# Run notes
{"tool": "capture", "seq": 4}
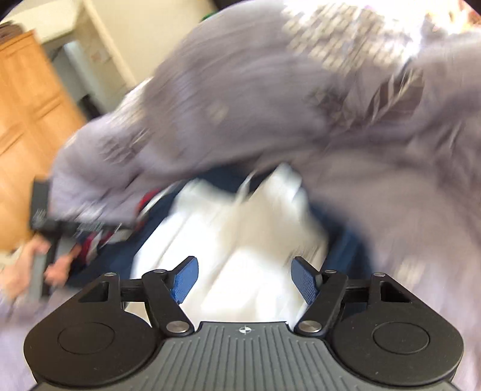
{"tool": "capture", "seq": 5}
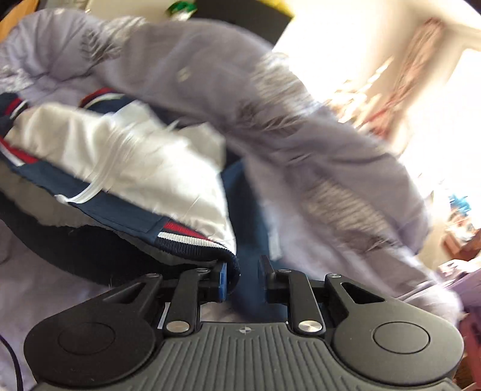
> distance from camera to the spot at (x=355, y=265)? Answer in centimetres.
around 38 cm
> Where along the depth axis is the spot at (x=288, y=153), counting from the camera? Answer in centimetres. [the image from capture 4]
around 37 cm
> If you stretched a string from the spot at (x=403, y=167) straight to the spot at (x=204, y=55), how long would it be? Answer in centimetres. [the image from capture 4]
around 34 cm
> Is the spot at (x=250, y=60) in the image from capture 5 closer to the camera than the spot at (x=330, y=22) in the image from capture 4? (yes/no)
no
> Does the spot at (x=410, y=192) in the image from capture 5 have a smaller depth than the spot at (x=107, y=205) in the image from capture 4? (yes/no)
yes
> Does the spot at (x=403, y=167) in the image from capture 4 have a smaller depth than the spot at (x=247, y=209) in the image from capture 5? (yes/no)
yes
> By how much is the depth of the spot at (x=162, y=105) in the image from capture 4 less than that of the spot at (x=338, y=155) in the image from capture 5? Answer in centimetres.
14 cm
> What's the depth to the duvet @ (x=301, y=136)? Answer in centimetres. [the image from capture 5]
around 53 cm
